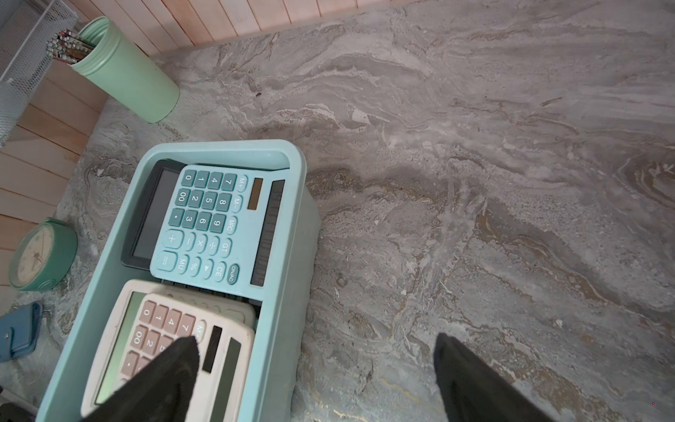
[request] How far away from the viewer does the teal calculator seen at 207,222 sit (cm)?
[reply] 25.8 centimetres.
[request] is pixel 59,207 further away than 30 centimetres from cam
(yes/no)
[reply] Yes.
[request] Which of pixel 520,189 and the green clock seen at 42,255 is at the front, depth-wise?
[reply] Pixel 520,189.
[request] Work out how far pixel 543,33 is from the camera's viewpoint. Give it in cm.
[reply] 37.0 centimetres.
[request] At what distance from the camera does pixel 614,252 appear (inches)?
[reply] 11.0 inches.
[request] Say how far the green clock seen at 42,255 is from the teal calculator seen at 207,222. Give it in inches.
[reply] 18.8 inches.
